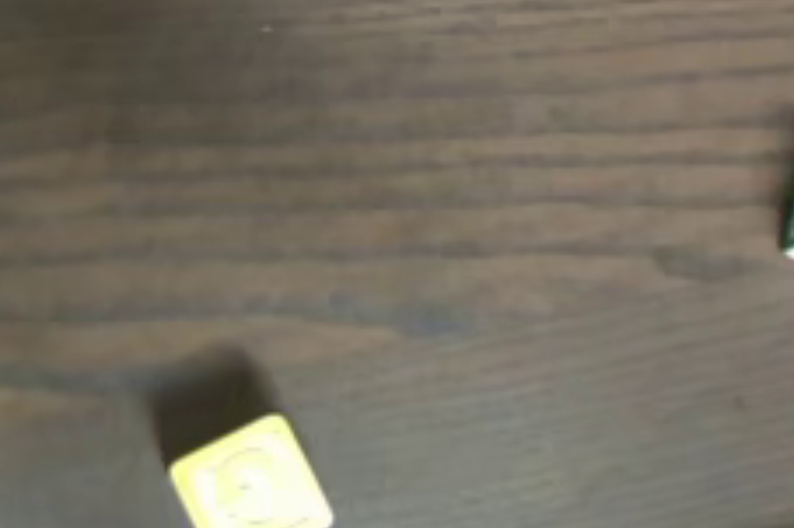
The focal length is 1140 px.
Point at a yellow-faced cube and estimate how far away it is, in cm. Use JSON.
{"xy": [246, 487], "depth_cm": 27.0}
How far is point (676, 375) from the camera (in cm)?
32.6
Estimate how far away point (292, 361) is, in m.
0.309
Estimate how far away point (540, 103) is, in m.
0.337
